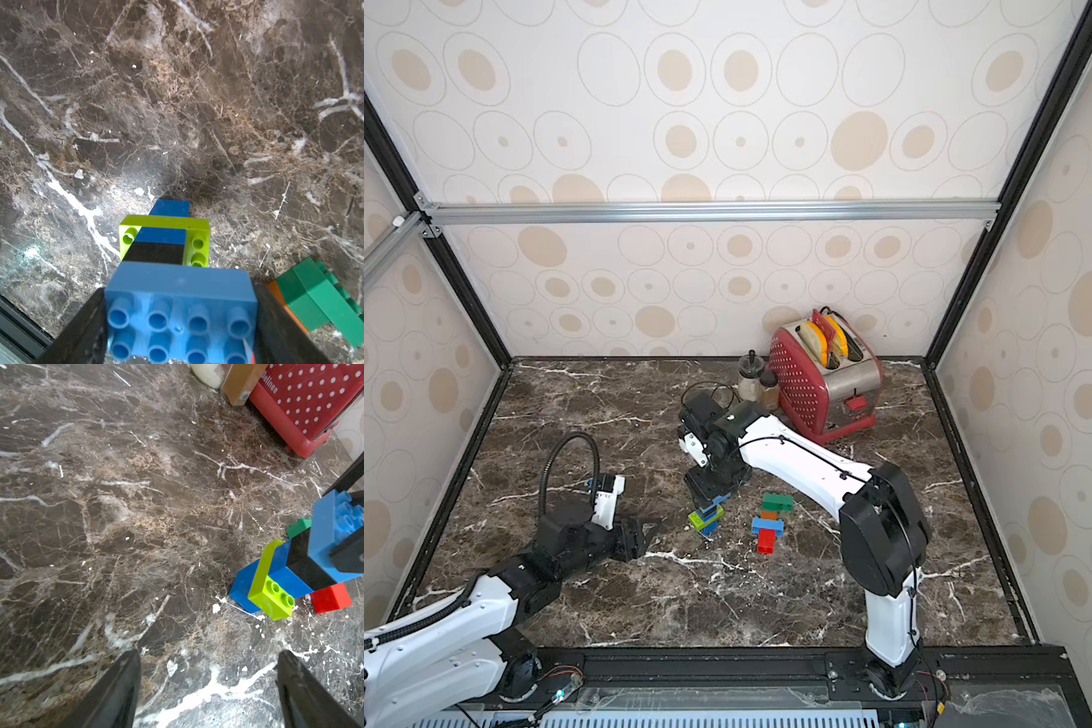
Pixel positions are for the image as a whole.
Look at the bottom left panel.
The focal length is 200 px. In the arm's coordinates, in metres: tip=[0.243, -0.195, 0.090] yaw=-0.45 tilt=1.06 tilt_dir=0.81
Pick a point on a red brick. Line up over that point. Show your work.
Red brick: at (331, 598)
Spot straight below the gripper: (157, 664)
Offset right in the picture ≈ 0.201 m
Offset up in the picture ≈ 0.066 m
Picture right, in the arm's axes = (cos(yaw), sin(yaw)) = (cos(-0.45), sin(-0.45)) = (0.900, -0.435)
Picture up, in the arm's axes = (-sin(yaw), cos(yaw)) = (0.435, 0.900)
Move = offset right × picture right + offset up × picture up = 0.201 × (0.900, -0.435) + 0.066 × (0.435, 0.900) = (0.210, -0.028) m
Target = tip + move = (0.243, -0.195) + (0.210, -0.028) = (0.453, -0.223) m
Length of the move = √(0.210² + (-0.028)²) = 0.212 m
Lined up to begin with (within 0.02 m)? 0.212 ≥ 0.02, so no
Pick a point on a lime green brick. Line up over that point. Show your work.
Lime green brick: at (271, 598)
Spot straight below the gripper: (157, 664)
Offset right in the picture ≈ 0.069 m
Offset up in the picture ≈ 0.042 m
Picture right, in the arm's axes = (cos(yaw), sin(yaw)) = (cos(-0.45), sin(-0.45)) = (0.900, -0.435)
Picture up, in the arm's axes = (-sin(yaw), cos(yaw)) = (0.435, 0.900)
Move = offset right × picture right + offset up × picture up = 0.069 × (0.900, -0.435) + 0.042 × (0.435, 0.900) = (0.080, 0.008) m
Target = tip + move = (0.243, -0.195) + (0.080, 0.008) = (0.323, -0.187) m
Length of the move = √(0.080² + 0.008²) = 0.080 m
Lined up to begin with (within 0.02 m)? 0.080 ≥ 0.02, so no
